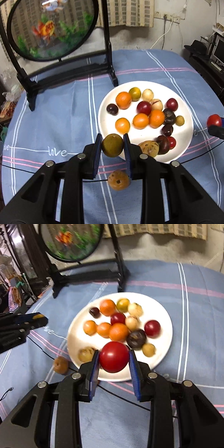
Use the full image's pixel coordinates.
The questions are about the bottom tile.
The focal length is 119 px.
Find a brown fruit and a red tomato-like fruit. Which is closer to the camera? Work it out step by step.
Brown fruit: at (61, 365), depth ~ 25.3 cm
Red tomato-like fruit: at (114, 357), depth ~ 10.1 cm
Comparison: 10.1 < 25.3
Closer to the camera: red tomato-like fruit
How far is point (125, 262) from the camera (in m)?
0.554
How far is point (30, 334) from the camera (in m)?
0.387
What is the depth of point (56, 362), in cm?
26.2
